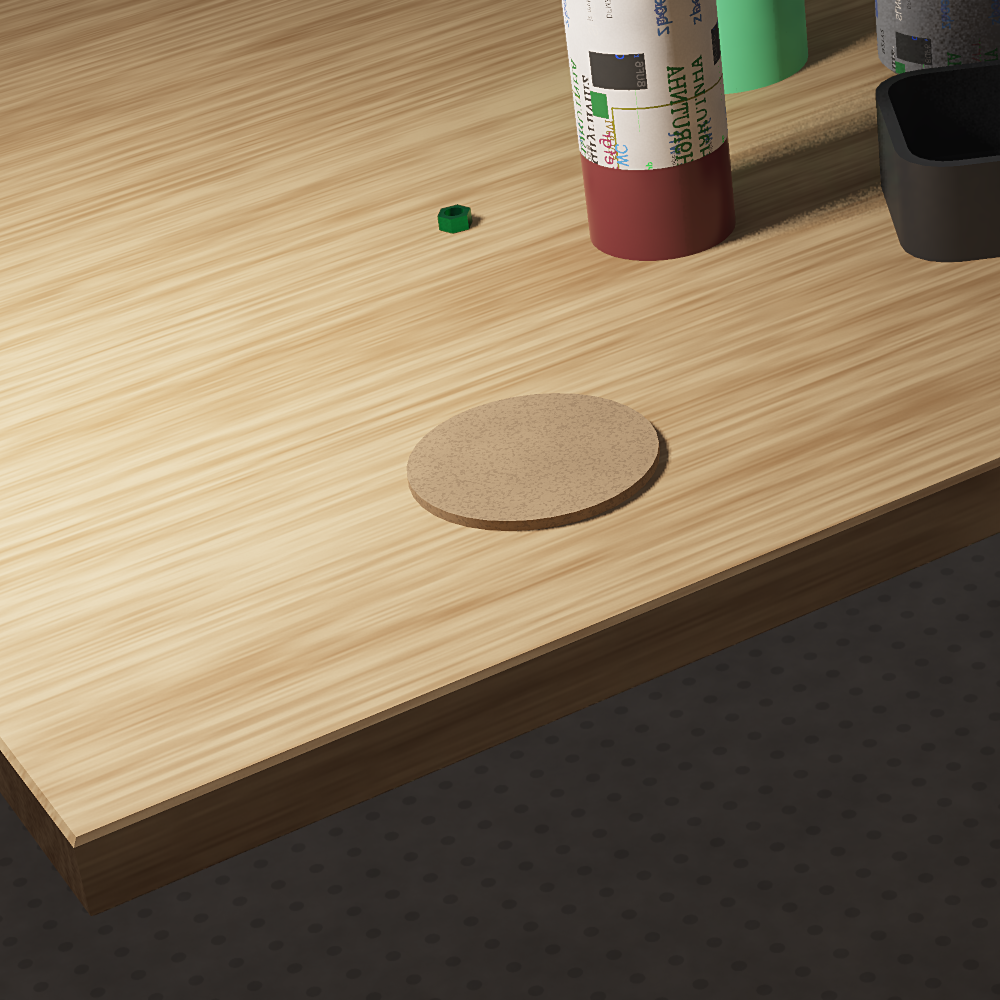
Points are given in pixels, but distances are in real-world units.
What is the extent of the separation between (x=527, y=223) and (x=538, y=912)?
120.9 cm

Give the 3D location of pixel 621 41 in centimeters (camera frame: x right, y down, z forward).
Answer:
(4.7, -17.6, 111.1)

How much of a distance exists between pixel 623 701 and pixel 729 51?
52.66 inches

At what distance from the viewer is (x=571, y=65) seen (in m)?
1.138

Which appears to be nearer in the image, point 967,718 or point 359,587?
point 359,587

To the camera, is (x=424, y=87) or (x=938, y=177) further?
(x=424, y=87)

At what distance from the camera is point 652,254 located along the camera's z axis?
115.6 centimetres

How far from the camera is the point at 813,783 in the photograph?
2428 millimetres

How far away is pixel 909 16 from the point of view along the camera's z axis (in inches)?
49.41

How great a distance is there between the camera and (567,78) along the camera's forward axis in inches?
52.48

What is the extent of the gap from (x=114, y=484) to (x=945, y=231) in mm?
334

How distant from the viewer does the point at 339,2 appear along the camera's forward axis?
4.778ft

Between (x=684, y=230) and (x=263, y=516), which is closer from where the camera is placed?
(x=263, y=516)

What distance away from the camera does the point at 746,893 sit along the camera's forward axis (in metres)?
2.313

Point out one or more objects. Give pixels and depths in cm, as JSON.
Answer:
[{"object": "nut", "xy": [454, 218], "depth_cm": 119.9}]

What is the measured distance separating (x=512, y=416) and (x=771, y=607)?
13.9 cm

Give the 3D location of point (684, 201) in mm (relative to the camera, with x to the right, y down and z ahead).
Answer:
(73, -118, 1145)

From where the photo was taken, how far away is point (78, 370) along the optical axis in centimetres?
113.6
